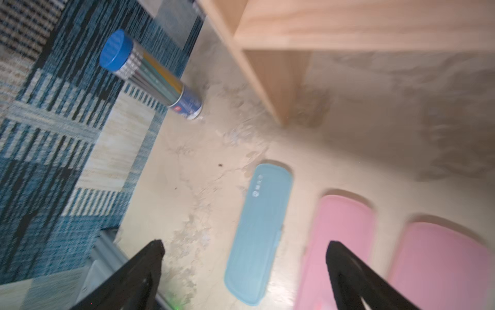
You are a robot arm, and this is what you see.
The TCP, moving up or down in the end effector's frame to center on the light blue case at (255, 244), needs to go 19.1 centimeters down.
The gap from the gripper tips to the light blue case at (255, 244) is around 24.5 centimeters.
